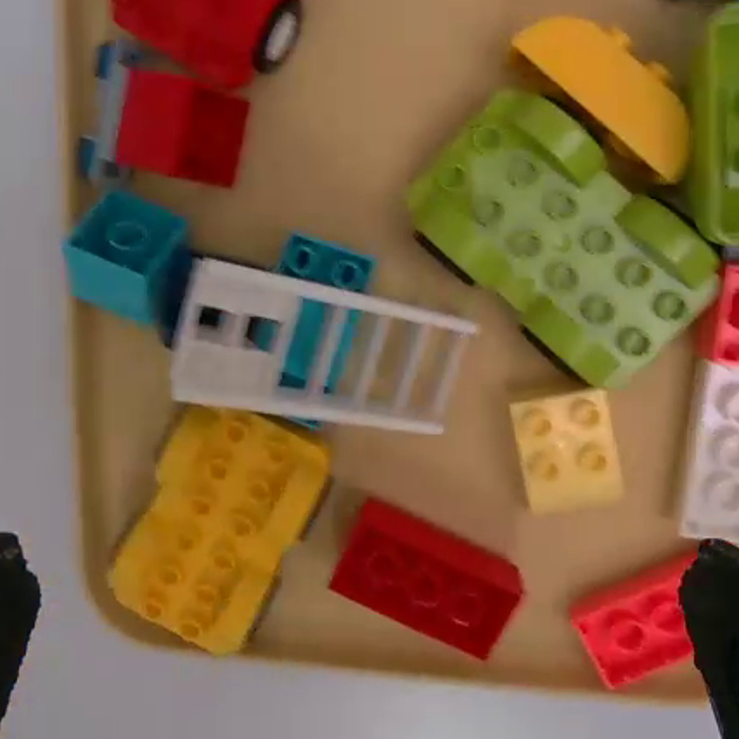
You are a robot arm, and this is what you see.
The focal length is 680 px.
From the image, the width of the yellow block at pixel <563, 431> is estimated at 3.3 cm.
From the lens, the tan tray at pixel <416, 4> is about 23.4 cm away.
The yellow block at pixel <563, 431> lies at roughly 23.5 cm from the camera.
